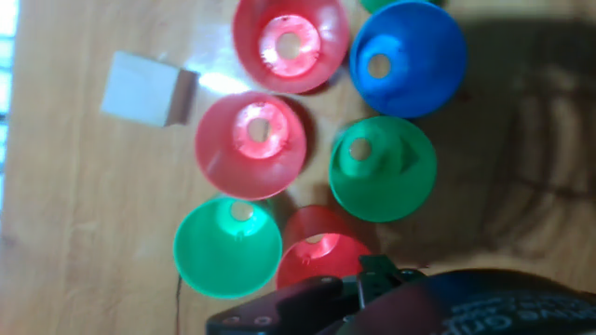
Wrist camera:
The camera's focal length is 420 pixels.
The estimate for the length of the pale wooden cube is 72 mm.
The pale wooden cube is approximately 47 mm in width.
